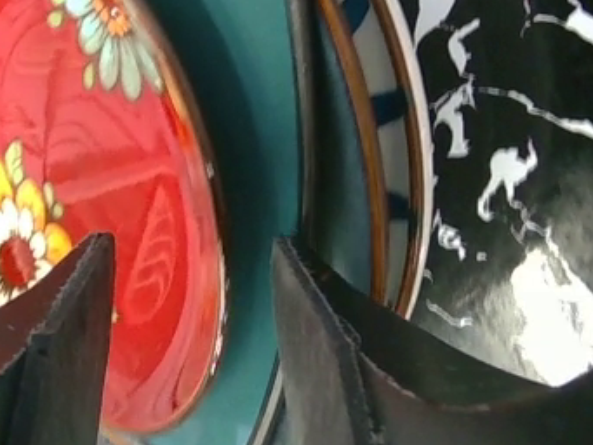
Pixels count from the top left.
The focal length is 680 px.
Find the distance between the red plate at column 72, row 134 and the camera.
around 19.9 centimetres
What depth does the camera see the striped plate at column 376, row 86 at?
around 13.9 centimetres
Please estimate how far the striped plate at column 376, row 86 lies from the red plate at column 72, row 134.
around 10.3 centimetres
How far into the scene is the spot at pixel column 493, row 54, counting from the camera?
around 17.6 centimetres
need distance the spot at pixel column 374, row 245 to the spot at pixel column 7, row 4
around 13.4 centimetres
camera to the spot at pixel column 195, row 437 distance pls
around 19.6 centimetres
